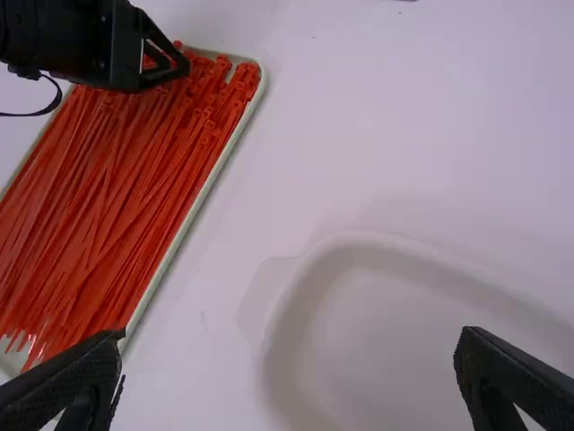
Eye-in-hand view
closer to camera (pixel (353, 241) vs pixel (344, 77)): Pixel (353, 241).
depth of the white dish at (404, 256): 231 millimetres.
